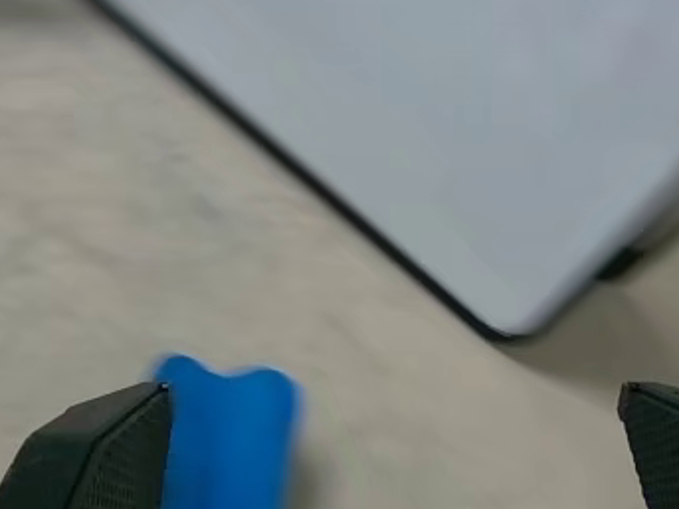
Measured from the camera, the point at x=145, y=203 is 22 cm away.
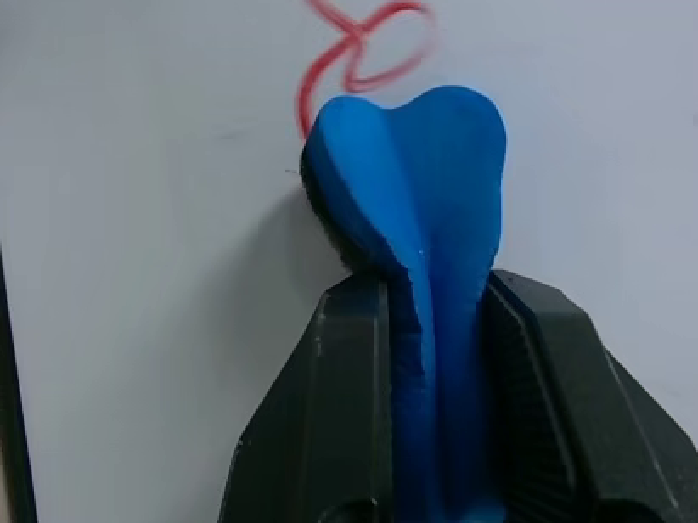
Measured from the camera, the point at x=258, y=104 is 13 cm away.
